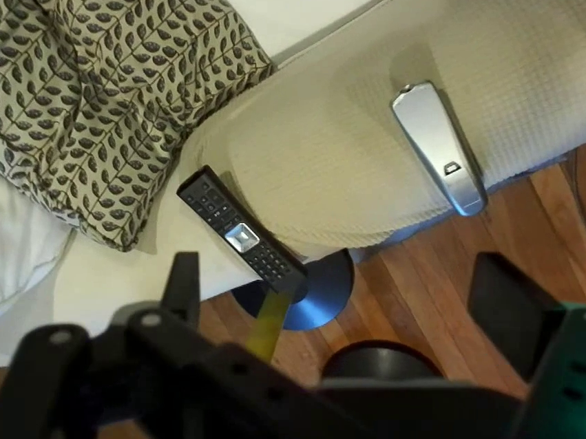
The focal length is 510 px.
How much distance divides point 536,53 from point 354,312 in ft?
3.18

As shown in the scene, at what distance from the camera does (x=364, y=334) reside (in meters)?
1.41

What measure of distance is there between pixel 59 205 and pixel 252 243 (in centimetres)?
24.7

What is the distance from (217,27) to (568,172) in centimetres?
84.6

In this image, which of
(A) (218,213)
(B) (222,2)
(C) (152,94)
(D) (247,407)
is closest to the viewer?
(D) (247,407)

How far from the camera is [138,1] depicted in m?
0.62

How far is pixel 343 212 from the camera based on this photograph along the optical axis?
0.60 metres

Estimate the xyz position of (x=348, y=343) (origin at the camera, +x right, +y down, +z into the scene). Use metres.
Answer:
(0.152, 0.347, 1.435)

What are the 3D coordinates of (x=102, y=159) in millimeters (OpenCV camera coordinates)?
(-239, -75, 612)

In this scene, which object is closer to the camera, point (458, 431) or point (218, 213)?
point (458, 431)

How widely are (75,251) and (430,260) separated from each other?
871 millimetres

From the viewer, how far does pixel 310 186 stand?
59.4 centimetres

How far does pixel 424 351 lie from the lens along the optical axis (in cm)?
139.3

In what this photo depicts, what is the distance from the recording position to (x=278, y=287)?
643 mm

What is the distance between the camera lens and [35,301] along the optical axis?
73.7 centimetres

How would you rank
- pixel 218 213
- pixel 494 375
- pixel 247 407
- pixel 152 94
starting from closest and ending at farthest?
pixel 247 407
pixel 218 213
pixel 152 94
pixel 494 375

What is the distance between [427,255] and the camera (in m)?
1.28

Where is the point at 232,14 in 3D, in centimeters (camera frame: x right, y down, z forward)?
(-8.7, -29.2, 71.3)

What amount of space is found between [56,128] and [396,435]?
0.63 m

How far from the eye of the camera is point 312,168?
588 millimetres

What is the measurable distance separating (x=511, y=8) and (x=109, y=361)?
551 mm

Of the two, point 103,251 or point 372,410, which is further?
point 103,251

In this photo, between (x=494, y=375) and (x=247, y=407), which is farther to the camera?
(x=494, y=375)
